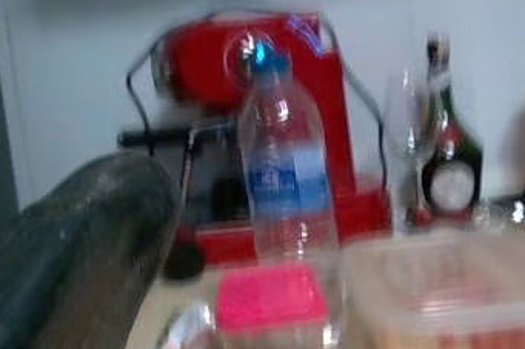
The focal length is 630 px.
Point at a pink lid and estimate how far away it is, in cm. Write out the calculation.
Position in the image: (276, 295)
Edge pixels: (217, 303), (321, 290)
Span in the image = sqrt((321 - 217)^2 + (303 - 290)^2) = 105 px
Real span: about 6.4 cm
Distance from the camera = focal length * real span / span in the image = 630 * 6.4 / 105 = 38.4 cm
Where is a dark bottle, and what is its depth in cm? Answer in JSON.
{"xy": [453, 171], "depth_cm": 81.5}
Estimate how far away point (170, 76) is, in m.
0.710
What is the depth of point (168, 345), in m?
0.419
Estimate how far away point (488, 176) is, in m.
0.891
